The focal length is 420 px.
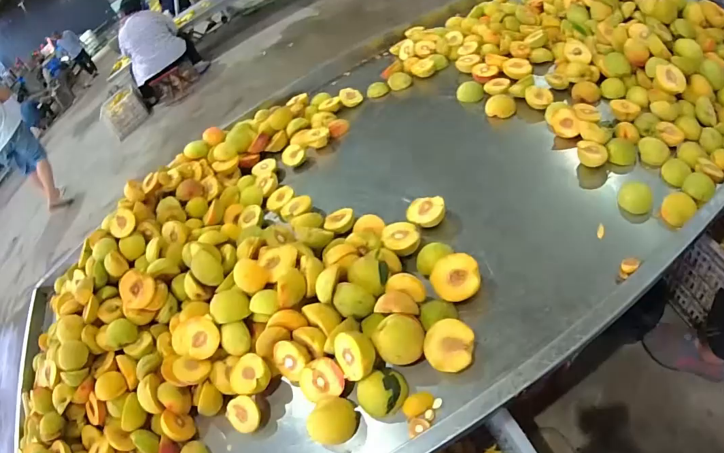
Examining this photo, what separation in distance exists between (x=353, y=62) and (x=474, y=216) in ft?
2.57

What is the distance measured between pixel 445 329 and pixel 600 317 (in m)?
0.20

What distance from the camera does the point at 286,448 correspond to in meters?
0.51

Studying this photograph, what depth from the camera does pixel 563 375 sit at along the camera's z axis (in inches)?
29.15

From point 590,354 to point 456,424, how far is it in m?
0.51

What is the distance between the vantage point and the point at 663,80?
0.64 meters

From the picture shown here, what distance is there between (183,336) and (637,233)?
2.357 feet

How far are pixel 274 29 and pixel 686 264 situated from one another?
3477 millimetres

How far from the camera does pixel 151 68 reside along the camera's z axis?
9.291 ft

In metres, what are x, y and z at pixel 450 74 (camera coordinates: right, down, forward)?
(0.225, -0.396, 1.011)

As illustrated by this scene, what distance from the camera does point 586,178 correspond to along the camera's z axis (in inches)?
24.84

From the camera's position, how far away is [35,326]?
996mm

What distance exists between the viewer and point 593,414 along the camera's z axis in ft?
2.28

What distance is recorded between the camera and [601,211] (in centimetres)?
57.7

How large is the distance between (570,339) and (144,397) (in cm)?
61.2

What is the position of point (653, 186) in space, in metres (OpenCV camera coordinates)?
(0.478, -0.086, 0.567)

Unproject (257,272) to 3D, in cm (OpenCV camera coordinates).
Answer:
(-16.0, 6.8, 62.7)

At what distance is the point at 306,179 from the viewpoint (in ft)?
2.94
